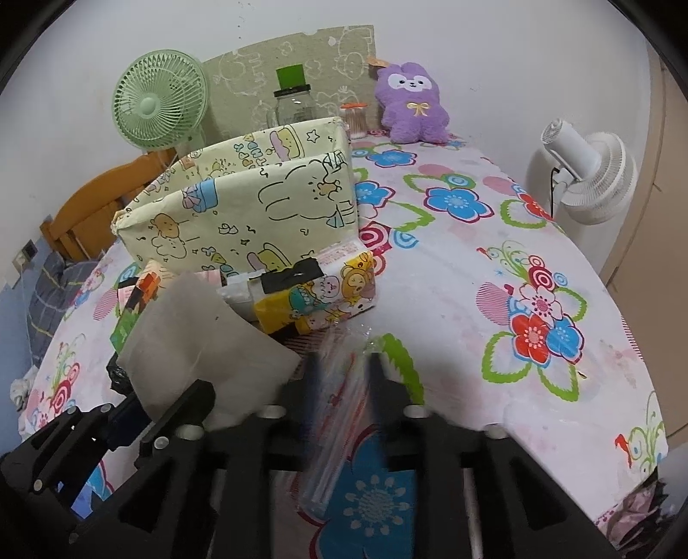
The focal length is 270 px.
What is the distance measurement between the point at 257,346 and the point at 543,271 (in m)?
0.231

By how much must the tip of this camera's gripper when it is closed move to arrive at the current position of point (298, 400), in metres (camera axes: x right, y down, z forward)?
(-0.017, 0.001, -0.041)

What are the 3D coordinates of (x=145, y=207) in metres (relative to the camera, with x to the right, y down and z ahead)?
(-0.142, -0.063, 0.145)

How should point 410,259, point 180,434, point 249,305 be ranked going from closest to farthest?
point 180,434, point 249,305, point 410,259

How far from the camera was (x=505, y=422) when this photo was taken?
0.114 metres

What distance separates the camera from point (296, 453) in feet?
0.218

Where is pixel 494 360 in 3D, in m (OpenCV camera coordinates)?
(0.094, 0.041, 0.141)

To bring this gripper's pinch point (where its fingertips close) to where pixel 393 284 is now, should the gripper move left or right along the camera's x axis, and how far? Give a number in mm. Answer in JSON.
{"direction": "right", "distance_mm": 37}

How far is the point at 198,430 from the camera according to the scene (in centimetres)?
6.6

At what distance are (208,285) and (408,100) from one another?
1.623 ft

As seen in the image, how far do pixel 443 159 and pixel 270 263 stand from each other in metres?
0.339

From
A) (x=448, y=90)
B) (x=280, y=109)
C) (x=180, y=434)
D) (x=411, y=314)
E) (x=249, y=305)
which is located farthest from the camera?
(x=448, y=90)

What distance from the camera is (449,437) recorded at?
2.53 inches

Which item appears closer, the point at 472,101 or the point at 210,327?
the point at 210,327

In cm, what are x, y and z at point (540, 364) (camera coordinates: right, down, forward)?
(12.7, 4.5, 13.1)

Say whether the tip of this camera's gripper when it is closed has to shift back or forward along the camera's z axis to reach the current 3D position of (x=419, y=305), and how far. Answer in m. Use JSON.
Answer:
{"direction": "forward", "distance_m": 0.050}

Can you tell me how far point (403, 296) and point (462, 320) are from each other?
1.79 inches

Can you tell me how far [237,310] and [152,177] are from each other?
727 mm

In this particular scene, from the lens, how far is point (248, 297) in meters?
0.140

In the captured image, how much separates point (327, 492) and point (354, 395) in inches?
2.27

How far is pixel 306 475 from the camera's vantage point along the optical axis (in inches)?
4.46

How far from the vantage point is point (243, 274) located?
0.659 ft

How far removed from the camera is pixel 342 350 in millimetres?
163

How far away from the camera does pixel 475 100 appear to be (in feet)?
1.520

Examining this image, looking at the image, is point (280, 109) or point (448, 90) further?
point (448, 90)

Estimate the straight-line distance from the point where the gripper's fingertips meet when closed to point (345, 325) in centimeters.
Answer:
5.0

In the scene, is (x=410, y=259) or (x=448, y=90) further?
(x=448, y=90)
